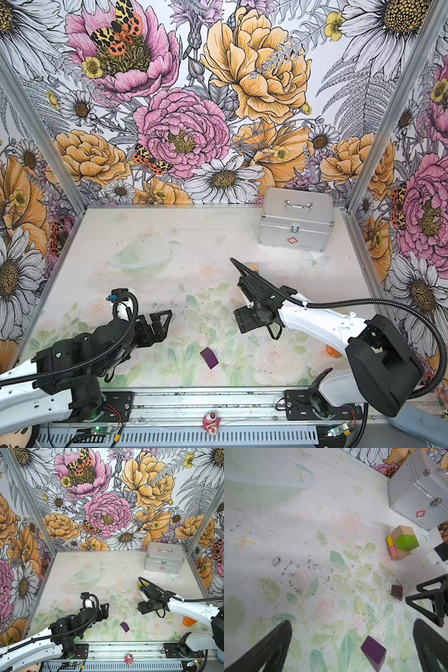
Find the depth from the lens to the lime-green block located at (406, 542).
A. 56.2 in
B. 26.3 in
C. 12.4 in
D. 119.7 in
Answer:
C. 12.4 in
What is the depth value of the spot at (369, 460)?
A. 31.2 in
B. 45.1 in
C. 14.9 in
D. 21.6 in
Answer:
D. 21.6 in
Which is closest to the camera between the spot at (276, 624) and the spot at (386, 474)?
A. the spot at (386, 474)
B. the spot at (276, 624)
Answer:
B. the spot at (276, 624)
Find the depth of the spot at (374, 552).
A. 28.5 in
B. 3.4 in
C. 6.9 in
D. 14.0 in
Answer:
D. 14.0 in
